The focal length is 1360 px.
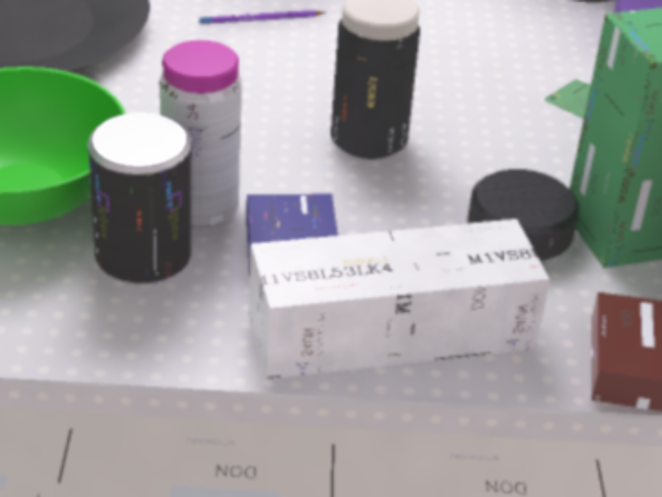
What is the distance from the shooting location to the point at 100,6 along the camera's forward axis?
1.335 meters

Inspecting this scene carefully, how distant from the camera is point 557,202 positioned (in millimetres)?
1072

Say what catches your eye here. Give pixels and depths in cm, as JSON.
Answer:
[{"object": "plate", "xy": [11, 11], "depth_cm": 132.3}, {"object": "jar", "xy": [374, 73], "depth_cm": 110.6}, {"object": "can", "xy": [528, 204], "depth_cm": 106.8}, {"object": "box", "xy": [394, 298], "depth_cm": 92.5}]

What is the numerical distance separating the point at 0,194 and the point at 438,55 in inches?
19.37

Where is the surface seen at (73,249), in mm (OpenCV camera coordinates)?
(-199, 1, 1046)

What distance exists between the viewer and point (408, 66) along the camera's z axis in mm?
1115

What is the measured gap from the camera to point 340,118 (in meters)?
1.149

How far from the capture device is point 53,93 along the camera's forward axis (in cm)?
113.2

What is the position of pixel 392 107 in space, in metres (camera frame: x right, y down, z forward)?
(0.051, -0.116, 1.130)

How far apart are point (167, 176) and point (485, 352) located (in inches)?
10.18

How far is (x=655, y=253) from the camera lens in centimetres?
107.2

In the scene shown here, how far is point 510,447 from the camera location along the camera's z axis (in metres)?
1.766

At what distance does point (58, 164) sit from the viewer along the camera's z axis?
44.22 inches
